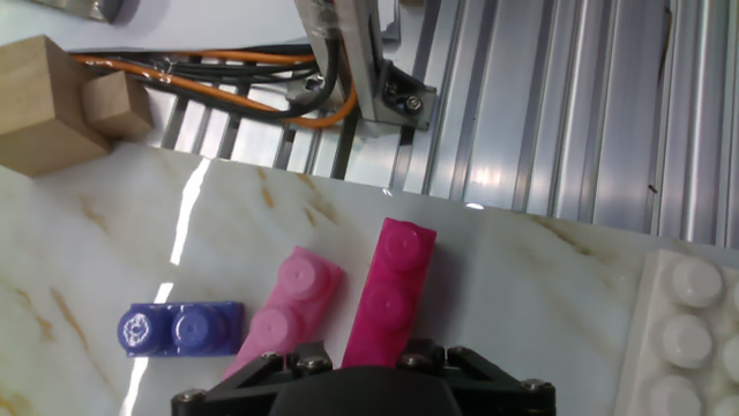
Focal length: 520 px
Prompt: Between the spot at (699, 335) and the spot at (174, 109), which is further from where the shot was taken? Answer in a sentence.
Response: My answer is the spot at (174, 109).

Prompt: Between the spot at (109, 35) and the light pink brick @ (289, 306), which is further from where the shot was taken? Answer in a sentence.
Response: My answer is the spot at (109, 35).

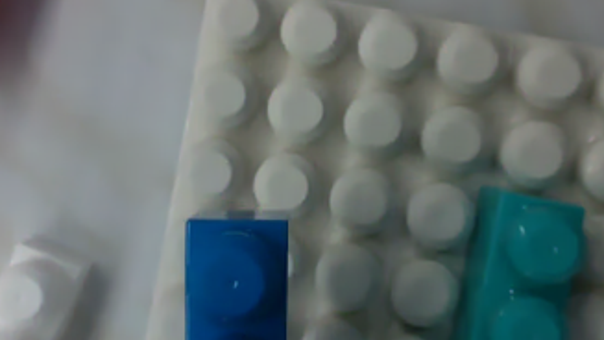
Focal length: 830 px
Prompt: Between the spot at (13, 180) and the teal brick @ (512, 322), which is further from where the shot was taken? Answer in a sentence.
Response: My answer is the spot at (13, 180).

